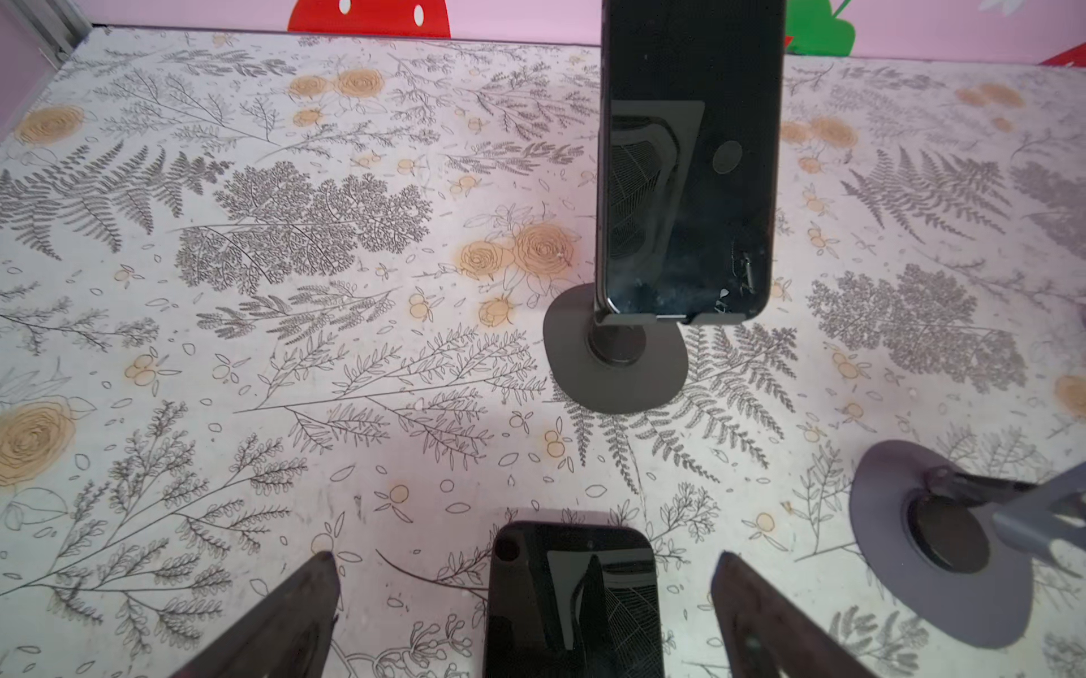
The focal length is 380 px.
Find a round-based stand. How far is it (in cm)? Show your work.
Pixel: (616, 365)
Endpoints: (544, 324), (680, 389)
Apparent size = sqrt((680 - 544)^2 + (389 - 324)^2) = 151 px
True size ≈ 8.2 cm
Depth = focal length * true size / apparent size = 380 * 8.2 / 151 = 20.6 cm
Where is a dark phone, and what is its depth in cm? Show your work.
Pixel: (692, 55)
Endpoints: (600, 159), (776, 163)
Apparent size = sqrt((776 - 600)^2 + (163 - 159)^2) = 176 px
True size ≈ 6.8 cm
Depth = focal length * true size / apparent size = 380 * 6.8 / 176 = 14.7 cm
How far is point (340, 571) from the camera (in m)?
0.160
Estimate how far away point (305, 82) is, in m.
0.303
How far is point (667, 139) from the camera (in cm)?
14.3
